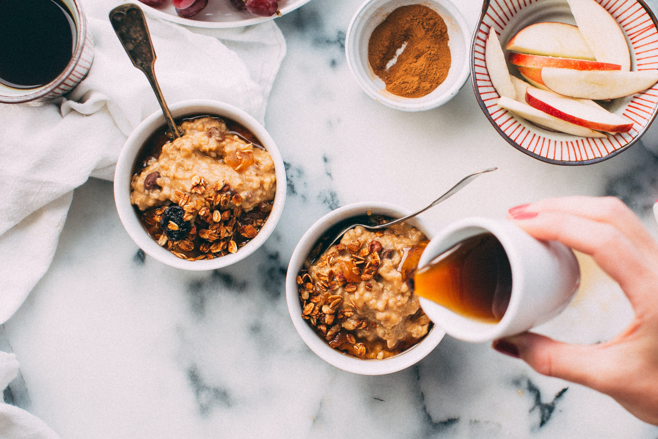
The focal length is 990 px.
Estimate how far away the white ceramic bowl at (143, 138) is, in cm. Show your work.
Edges: (113, 182), (286, 182)
Physical size parallel to the image plane ≈ 10.5 cm
Size in pixels = 286 − 113 = 173 px
Distance from the camera = focal length × physical size ÷ size in pixels = 990 × 10.5 ÷ 173 = 60.1 cm
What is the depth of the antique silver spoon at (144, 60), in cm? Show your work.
Edges: (116, 6), (181, 136)
Physical size parallel to the image plane ≈ 8.6 cm
Size in pixels = √((181 − 116)² + (136 − 6)²) = 145 px
Distance from the camera = focal length × physical size ÷ size in pixels = 990 × 8.6 ÷ 145 = 58.7 cm
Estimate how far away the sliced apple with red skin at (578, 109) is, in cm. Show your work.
Edges: (526, 94), (628, 130)
Physical size parallel to the image plane ≈ 6.8 cm
Size in pixels = √((628 − 526)² + (130 − 94)²) = 108 px
Distance from the camera = focal length × physical size ÷ size in pixels = 990 × 6.8 ÷ 108 = 62.3 cm
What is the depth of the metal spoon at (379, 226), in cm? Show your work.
Edges: (308, 254), (492, 167)
Physical size parallel to the image plane ≈ 12.5 cm
Size in pixels = √((492 − 308)² + (254 − 167)²) = 204 px
Distance from the camera = focal length × physical size ÷ size in pixels = 990 × 12.5 ÷ 204 = 60.7 cm
